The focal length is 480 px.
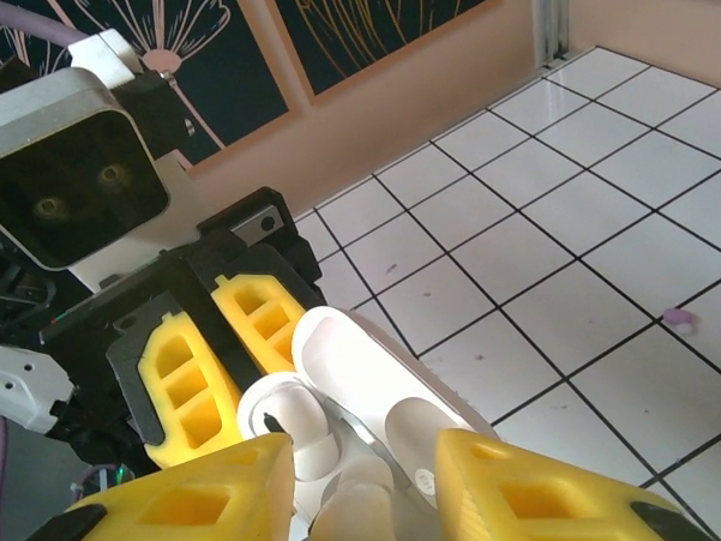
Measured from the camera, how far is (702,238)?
18.51 inches

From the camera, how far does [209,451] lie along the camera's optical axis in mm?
119

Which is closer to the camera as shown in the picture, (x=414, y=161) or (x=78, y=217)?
(x=78, y=217)

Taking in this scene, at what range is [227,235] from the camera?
17.1 cm

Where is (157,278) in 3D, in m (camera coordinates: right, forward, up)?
(-0.069, 0.160, -0.003)

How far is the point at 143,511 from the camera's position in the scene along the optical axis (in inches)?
2.42

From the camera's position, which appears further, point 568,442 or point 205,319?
point 568,442

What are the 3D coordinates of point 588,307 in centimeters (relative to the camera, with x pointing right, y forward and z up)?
(22.1, 46.1, -3.6)

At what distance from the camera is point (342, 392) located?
4.28 inches

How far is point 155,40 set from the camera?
55.8 cm

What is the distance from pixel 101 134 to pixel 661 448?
0.425 metres

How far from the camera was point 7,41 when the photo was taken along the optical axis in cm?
50.2

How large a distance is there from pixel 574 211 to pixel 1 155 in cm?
54.5

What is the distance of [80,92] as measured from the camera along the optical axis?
0.121 metres

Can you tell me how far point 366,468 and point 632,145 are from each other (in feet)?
1.997

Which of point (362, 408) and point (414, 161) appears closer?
point (362, 408)

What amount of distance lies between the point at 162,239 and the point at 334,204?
52.9 centimetres

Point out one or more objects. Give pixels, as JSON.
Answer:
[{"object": "seated earbud", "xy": [295, 430]}]
